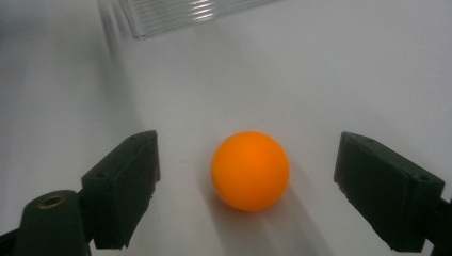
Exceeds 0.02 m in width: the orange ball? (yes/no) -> Yes.
